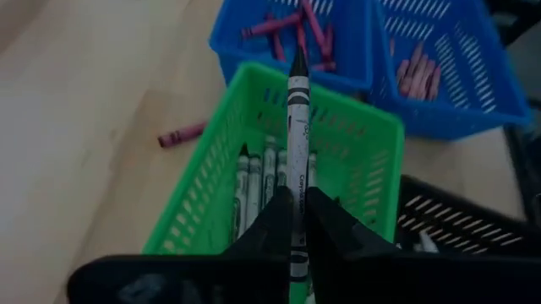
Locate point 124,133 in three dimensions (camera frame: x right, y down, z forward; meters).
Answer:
(-0.108, -0.015, 0.200)

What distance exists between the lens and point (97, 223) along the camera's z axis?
17.1cm

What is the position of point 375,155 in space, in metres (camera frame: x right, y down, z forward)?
(0.071, 0.001, 0.187)

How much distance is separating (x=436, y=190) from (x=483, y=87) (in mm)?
139

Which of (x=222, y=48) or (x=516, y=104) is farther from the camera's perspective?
(x=516, y=104)

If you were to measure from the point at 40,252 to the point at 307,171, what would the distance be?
0.548 feet

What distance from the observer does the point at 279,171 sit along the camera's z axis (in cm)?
19.7

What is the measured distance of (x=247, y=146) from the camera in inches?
8.07

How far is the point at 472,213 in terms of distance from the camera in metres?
0.166

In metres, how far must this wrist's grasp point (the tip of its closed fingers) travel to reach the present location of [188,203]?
0.062

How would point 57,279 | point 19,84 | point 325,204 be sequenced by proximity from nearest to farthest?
1. point 325,204
2. point 57,279
3. point 19,84

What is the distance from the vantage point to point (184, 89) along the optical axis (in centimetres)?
22.5

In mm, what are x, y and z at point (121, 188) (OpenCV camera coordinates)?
(-102, 23, 183)

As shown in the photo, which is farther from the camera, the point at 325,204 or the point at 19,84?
the point at 19,84

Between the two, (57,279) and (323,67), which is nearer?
(57,279)

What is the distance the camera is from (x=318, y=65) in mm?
252

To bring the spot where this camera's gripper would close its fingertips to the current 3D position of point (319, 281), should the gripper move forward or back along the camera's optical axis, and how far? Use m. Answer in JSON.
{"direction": "back", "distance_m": 0.032}

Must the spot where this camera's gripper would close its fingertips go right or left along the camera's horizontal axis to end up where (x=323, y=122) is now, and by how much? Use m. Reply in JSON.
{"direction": "right", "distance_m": 0.026}

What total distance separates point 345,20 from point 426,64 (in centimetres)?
9.9

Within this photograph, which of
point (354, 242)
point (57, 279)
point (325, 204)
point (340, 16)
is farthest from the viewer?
point (340, 16)

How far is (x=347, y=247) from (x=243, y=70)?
0.447ft

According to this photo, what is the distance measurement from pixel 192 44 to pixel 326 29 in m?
0.132

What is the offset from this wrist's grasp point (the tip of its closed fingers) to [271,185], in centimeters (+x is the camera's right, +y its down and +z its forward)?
(-1.1, 0.2, 8.2)

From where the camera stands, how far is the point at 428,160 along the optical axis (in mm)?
238

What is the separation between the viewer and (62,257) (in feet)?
0.526

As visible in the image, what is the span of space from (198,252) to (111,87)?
0.482ft

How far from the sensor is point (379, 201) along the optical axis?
0.535 ft
